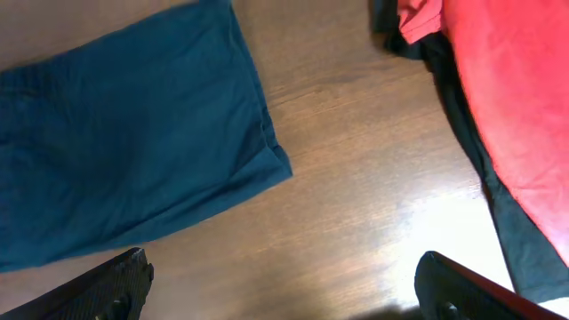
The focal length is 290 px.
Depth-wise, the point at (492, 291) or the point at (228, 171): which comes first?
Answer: The point at (492, 291).
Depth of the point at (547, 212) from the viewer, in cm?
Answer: I'd estimate 35 cm.
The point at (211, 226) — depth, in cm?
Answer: The camera is 39 cm from the point at (211, 226).
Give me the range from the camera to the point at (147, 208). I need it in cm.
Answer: That's 38 cm.
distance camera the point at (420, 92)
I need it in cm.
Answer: The depth is 39 cm.
